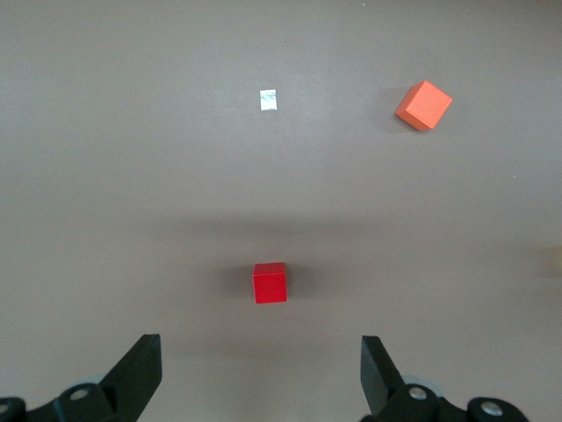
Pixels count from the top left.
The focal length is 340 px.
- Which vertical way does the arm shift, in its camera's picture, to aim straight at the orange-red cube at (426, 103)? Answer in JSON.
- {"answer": "up"}
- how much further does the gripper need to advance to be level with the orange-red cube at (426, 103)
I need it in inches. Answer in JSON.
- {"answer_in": 13.1}
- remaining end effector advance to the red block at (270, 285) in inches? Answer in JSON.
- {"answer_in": 13.9}
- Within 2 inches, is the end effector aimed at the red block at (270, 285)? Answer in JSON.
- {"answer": false}
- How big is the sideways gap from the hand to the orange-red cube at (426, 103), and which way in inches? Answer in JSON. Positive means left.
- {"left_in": -8.3}
